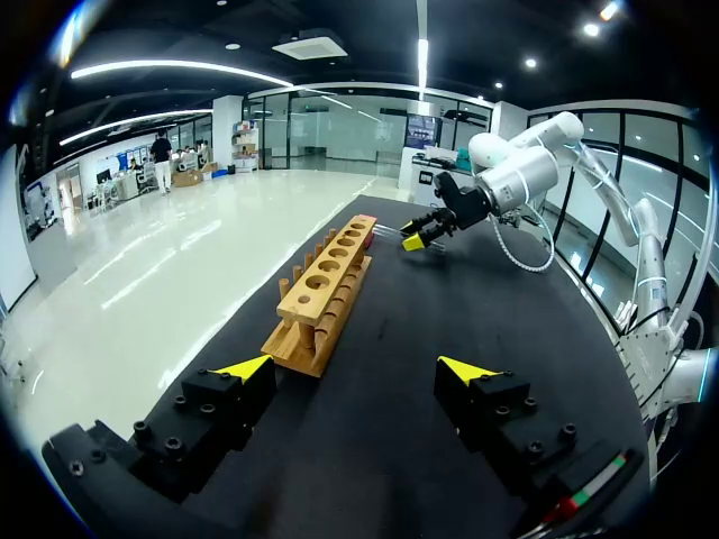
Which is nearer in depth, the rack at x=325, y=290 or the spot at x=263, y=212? the rack at x=325, y=290
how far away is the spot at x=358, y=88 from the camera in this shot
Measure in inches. about 177.4 inches
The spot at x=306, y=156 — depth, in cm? about 556.5 centimeters
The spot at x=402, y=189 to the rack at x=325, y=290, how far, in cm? about 425.0 centimeters
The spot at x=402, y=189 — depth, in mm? about 4094 millimeters
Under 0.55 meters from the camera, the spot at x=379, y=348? yes
